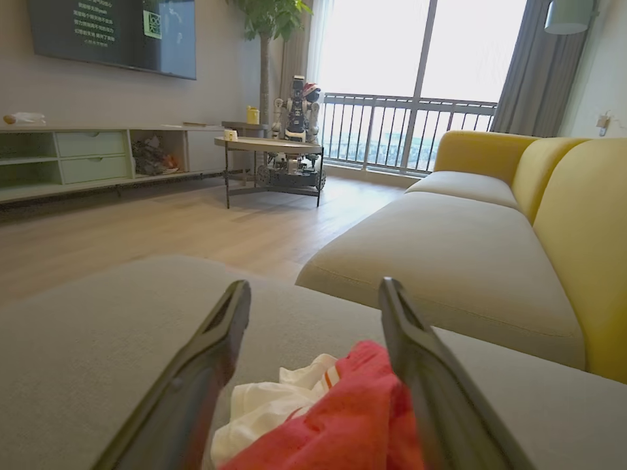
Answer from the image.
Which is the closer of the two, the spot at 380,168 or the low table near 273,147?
the low table near 273,147

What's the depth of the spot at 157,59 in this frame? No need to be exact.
~2.6 m

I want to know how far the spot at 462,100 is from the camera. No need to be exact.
~3.6 m

